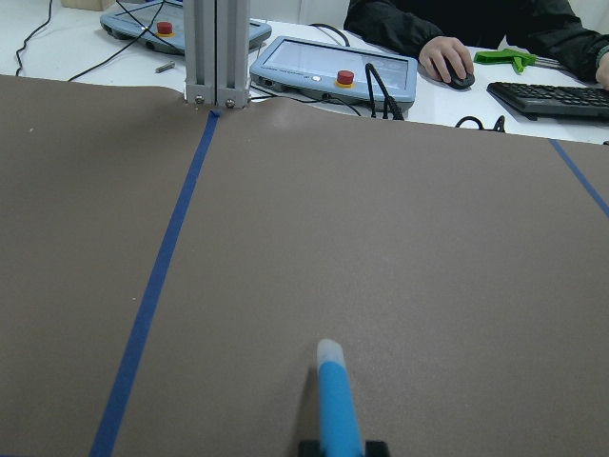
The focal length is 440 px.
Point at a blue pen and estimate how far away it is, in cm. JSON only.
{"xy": [339, 442], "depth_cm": 16.4}
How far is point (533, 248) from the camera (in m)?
0.37
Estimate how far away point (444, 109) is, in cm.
82.5
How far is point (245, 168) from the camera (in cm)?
41.0
